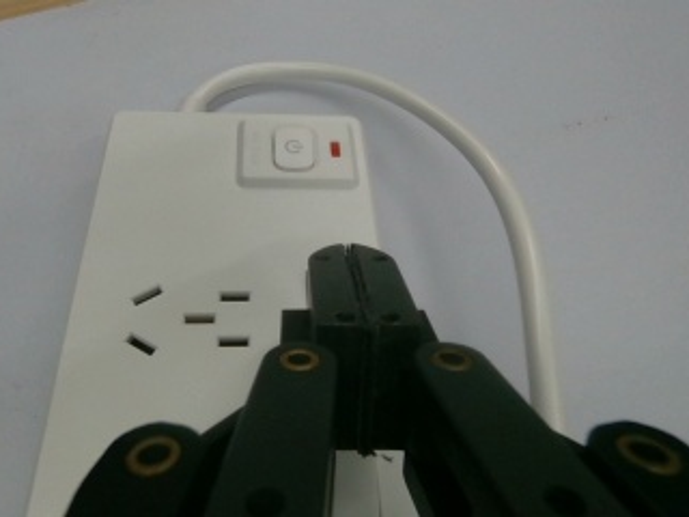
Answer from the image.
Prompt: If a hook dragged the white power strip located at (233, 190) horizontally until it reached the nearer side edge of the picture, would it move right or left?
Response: left

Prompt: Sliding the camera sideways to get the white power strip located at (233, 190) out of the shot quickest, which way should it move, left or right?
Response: right

